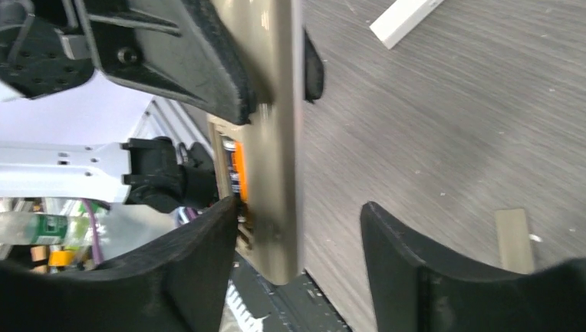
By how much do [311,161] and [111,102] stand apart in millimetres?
494

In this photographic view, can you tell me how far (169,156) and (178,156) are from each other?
0.523 ft

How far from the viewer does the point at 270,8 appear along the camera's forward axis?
95mm

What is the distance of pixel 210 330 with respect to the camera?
0.344 feet

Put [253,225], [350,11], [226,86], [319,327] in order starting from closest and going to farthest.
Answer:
[226,86]
[253,225]
[319,327]
[350,11]

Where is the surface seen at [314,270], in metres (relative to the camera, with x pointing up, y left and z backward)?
(-0.126, -0.026, -0.398)

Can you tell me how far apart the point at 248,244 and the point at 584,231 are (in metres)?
0.27

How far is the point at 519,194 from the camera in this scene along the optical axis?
0.28 metres

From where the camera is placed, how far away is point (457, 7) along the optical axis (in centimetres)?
35.1

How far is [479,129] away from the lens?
12.39 inches

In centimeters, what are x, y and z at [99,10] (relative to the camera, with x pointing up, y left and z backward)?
(5.9, 7.4, -12.9)

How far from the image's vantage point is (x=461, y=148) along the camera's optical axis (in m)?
0.32

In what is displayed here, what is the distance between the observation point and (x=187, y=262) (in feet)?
0.28

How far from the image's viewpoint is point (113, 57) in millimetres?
138

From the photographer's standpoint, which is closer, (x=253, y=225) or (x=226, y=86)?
(x=226, y=86)

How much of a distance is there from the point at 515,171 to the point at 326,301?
0.24 meters

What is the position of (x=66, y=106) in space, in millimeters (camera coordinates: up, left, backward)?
(115, 435, -649)

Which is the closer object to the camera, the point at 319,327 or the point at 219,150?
the point at 219,150

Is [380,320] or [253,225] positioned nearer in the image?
[380,320]

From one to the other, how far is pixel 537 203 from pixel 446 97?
0.436 feet

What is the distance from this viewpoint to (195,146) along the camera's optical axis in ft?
1.94

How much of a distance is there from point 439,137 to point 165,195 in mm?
337

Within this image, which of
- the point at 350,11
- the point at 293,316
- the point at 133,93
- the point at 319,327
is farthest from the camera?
the point at 133,93
